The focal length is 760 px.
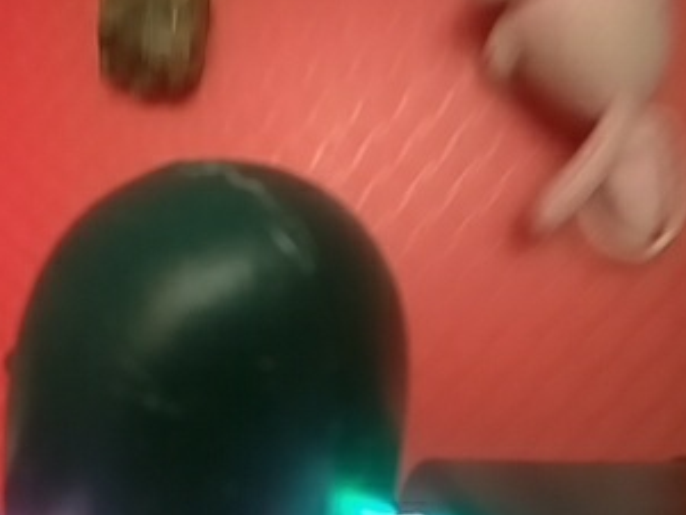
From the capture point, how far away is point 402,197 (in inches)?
9.10

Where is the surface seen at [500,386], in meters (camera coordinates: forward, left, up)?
(0.229, -0.045, -0.037)

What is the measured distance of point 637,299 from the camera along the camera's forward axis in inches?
9.10

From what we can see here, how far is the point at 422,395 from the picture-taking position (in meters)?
0.23

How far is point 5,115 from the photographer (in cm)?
22.9

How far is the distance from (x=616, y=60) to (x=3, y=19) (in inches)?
7.20

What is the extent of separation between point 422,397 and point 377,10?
0.12 meters

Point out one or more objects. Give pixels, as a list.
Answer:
- plastic pickle (201, 452)

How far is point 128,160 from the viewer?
22.9 centimetres

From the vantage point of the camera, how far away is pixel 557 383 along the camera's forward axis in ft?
0.75

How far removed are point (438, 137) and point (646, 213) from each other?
0.194 feet

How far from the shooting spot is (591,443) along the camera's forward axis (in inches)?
9.02

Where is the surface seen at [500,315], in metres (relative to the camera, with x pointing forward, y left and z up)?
(0.230, -0.045, -0.017)

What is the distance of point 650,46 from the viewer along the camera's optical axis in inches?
8.35

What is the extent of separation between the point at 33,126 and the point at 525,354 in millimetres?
166
